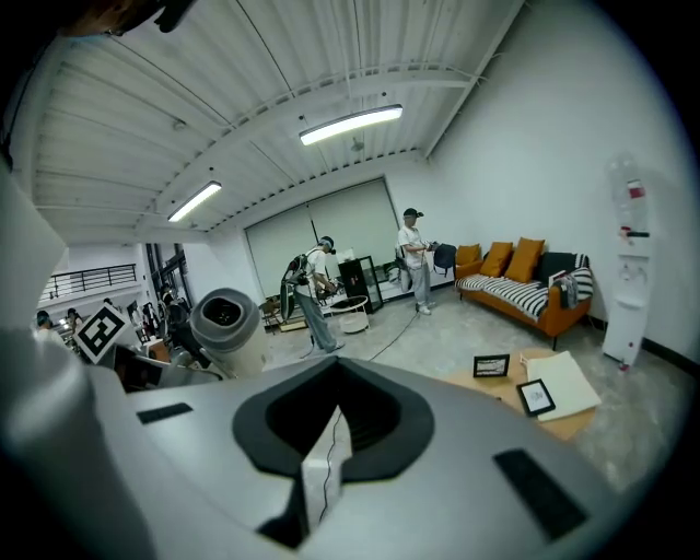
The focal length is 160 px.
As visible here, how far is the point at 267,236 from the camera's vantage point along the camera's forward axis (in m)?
3.571

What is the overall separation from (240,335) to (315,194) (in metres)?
3.524

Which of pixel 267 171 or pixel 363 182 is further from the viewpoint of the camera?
pixel 363 182

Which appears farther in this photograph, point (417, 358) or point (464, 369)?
point (417, 358)

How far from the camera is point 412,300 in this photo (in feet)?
9.756

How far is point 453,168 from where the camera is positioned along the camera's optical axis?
7.084 feet

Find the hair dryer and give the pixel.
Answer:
(229, 326)

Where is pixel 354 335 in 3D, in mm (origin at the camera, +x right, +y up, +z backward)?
(187, -825, -2309)

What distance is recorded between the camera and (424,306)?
230.1 centimetres

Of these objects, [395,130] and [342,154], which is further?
[342,154]

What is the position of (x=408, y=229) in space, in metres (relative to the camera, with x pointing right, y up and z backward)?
(0.911, 0.674, -2.120)

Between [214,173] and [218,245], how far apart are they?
7.722ft

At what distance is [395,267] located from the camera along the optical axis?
3.230 metres

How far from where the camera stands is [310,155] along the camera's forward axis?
7.418 ft

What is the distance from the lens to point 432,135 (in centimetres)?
208.2

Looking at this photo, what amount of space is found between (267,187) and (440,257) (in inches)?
126.69

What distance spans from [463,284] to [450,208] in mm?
1732

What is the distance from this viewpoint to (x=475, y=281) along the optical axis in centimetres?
179.2
